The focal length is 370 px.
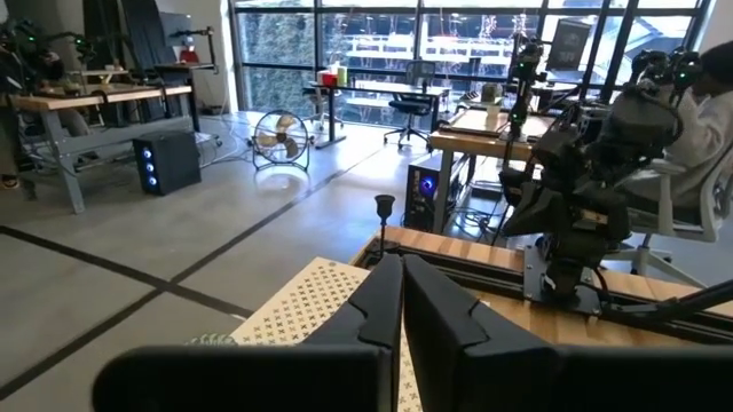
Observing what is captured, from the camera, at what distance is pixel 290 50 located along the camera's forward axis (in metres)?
5.24

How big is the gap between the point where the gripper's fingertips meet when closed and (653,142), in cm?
46.6

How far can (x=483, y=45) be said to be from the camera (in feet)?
14.31

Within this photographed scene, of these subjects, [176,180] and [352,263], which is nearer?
[352,263]

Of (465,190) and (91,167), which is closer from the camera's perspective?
(465,190)

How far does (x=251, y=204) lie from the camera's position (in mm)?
3127

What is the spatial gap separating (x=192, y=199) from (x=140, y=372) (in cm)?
349.6

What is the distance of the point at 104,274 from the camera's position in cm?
215.8

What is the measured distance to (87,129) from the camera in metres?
2.94

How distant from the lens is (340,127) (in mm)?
5241

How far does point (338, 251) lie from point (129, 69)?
2.77 m

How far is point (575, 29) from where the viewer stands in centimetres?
297.1

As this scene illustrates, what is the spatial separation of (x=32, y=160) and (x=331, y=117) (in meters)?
2.92

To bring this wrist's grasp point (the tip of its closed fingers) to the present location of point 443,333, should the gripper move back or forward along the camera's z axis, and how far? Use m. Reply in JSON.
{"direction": "back", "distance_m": 0.045}

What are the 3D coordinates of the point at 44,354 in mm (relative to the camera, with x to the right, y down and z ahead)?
(-1424, 635, 1611)

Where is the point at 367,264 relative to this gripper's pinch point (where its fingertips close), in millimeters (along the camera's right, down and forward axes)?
(-14, 97, 670)

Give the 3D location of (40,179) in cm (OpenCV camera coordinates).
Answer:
(-263.2, -24.5, 294.2)

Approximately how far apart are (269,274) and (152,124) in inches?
82.04

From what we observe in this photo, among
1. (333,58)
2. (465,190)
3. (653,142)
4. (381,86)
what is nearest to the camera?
(653,142)

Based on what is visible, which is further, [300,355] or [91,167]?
[91,167]

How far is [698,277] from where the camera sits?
2.27 m

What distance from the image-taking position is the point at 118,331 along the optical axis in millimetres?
1748

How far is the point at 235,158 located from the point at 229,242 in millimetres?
1939

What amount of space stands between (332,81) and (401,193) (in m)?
1.77

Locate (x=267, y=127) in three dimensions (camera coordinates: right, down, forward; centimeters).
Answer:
(-111.2, -90.0, 406.7)

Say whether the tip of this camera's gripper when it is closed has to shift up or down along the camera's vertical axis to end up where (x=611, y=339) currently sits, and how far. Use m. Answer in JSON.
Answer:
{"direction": "down", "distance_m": 0.196}

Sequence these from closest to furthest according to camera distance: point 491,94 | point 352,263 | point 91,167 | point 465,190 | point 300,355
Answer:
1. point 300,355
2. point 352,263
3. point 491,94
4. point 465,190
5. point 91,167
